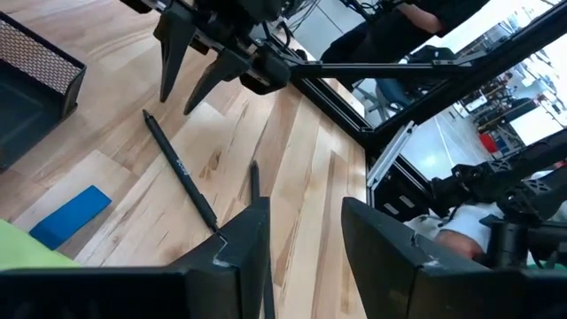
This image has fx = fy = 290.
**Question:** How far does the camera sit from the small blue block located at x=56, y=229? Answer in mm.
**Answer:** 196 millimetres

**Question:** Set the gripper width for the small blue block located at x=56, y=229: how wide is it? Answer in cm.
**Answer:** 2.0 centimetres

